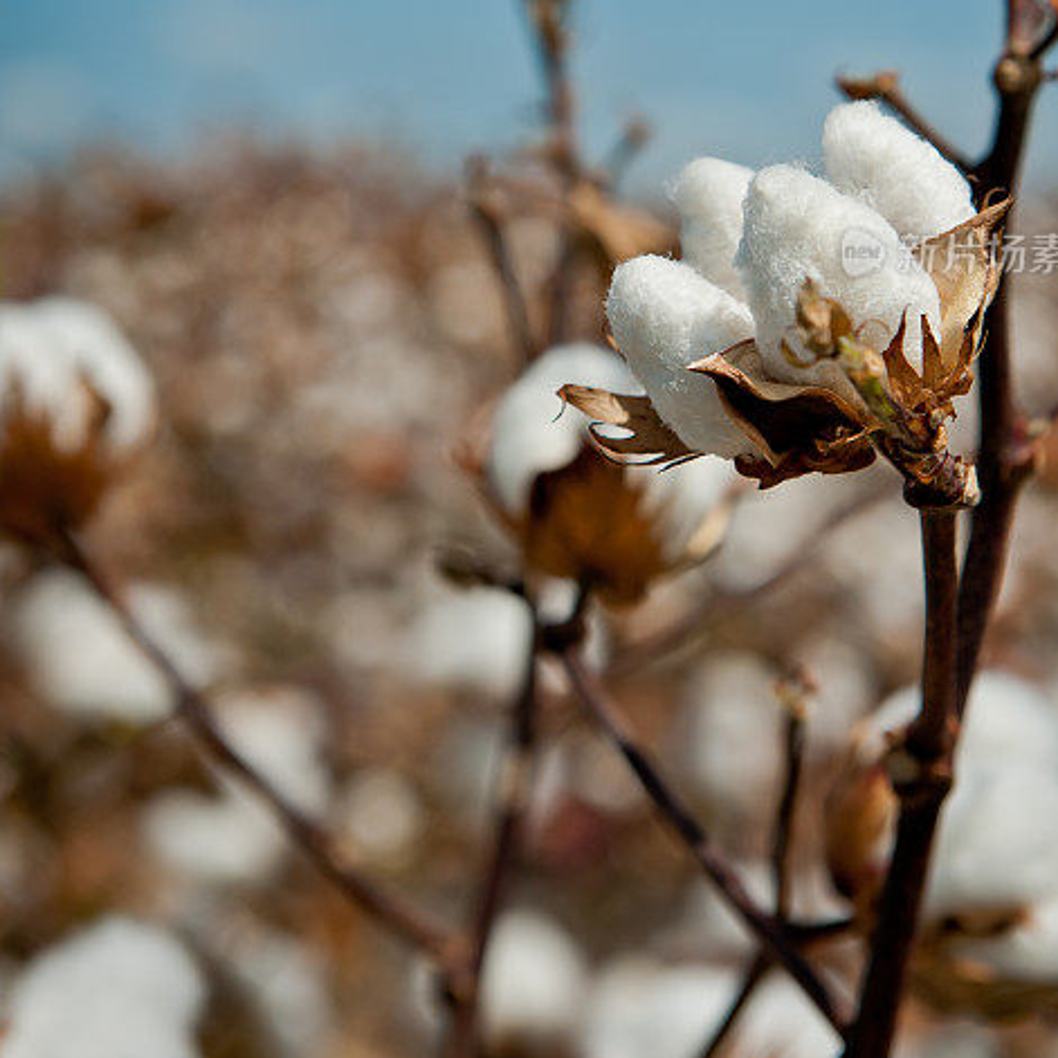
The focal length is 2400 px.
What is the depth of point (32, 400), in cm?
57.9
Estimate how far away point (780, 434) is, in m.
0.34
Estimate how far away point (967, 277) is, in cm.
33.9
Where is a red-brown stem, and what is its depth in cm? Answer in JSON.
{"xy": [245, 771], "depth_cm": 53.2}
